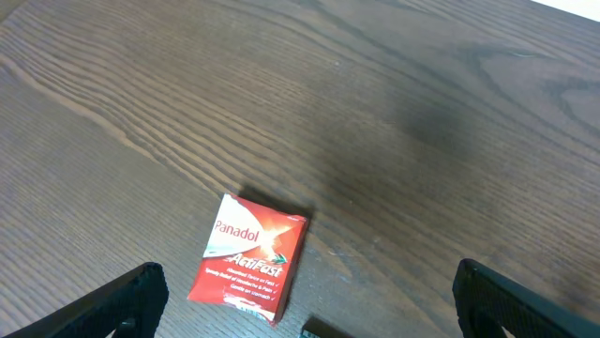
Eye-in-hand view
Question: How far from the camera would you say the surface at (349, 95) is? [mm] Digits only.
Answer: 310

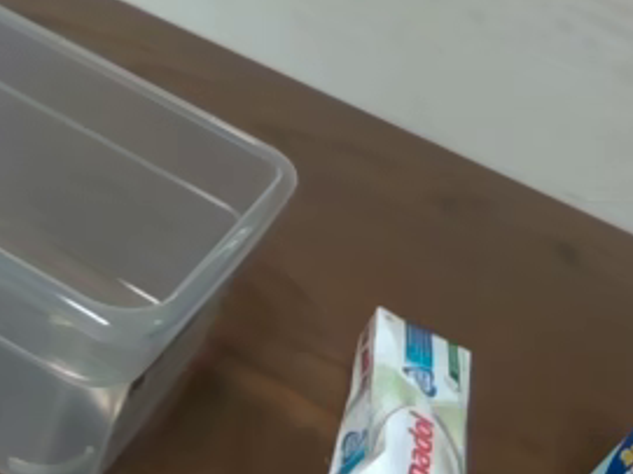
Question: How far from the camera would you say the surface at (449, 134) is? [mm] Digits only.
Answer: 621

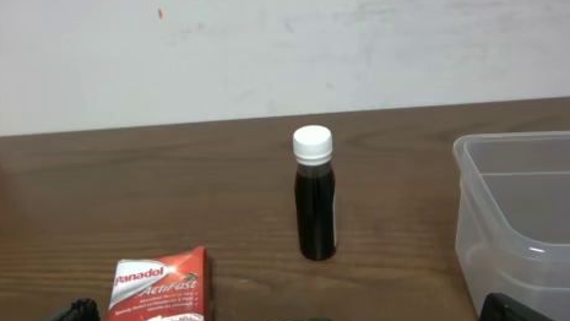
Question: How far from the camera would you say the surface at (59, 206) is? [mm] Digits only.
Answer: 459

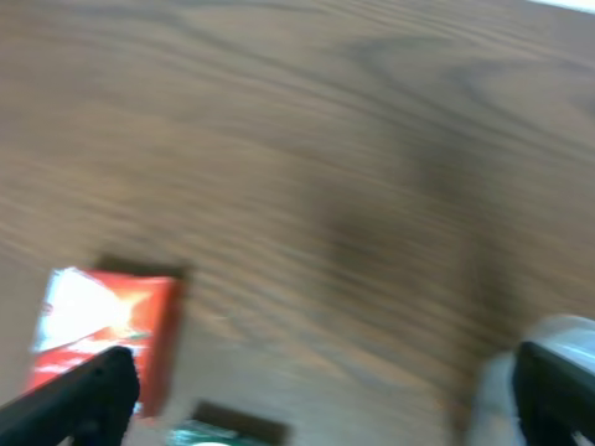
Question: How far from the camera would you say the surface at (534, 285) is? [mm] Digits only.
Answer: 261

